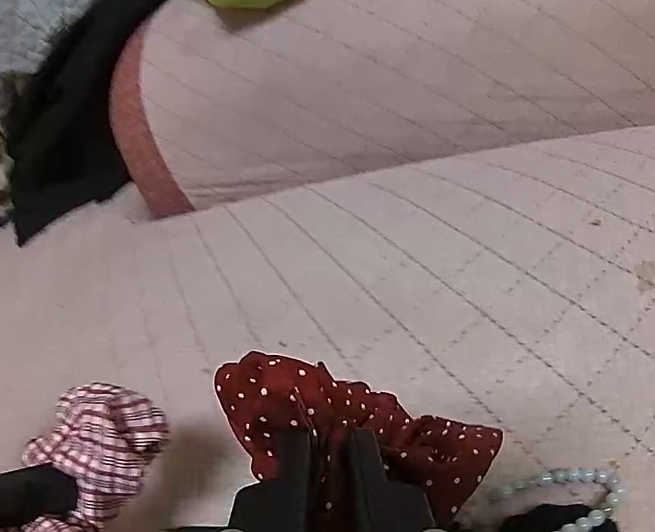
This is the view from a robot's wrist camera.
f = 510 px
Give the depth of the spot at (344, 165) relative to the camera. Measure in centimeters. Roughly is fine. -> I'd estimate 45 centimeters.
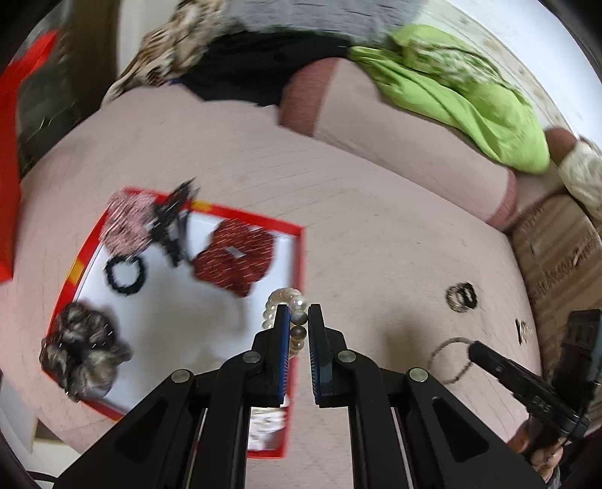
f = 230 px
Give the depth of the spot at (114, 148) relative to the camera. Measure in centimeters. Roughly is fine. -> I'd estimate 32 centimeters.
